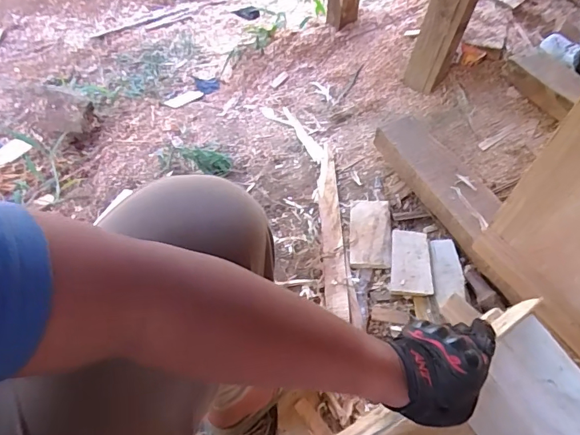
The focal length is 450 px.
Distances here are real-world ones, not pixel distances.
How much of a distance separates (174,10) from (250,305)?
7.130 ft

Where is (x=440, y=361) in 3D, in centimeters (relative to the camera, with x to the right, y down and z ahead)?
(14.6, 13.9, 42.6)

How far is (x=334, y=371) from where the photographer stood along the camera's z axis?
366 millimetres

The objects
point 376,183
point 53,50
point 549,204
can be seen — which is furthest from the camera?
point 53,50

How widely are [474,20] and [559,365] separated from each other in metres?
1.17

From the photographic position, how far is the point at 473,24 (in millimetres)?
1329

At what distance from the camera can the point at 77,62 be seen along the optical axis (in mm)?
1826

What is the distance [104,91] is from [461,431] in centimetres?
152.2

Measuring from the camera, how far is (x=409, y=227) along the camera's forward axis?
1033 mm

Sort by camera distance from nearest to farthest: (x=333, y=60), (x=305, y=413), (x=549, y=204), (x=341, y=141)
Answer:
1. (x=549, y=204)
2. (x=305, y=413)
3. (x=341, y=141)
4. (x=333, y=60)

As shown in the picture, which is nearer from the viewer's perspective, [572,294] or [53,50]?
[572,294]

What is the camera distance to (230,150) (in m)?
1.28

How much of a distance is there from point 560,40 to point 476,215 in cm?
74.3

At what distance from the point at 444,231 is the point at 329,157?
35.3 centimetres

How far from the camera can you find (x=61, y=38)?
6.658ft

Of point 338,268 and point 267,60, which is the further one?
point 267,60

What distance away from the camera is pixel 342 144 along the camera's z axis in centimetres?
122.7

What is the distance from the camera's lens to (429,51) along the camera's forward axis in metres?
1.23

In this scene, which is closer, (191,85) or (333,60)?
(333,60)

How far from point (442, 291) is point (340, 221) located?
27.1 centimetres

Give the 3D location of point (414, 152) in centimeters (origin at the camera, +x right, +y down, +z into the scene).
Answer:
(28.9, -15.2, 103.9)

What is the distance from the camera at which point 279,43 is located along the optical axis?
1.58 metres

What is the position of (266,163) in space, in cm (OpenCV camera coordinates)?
(-6.2, -14.5, 121.4)
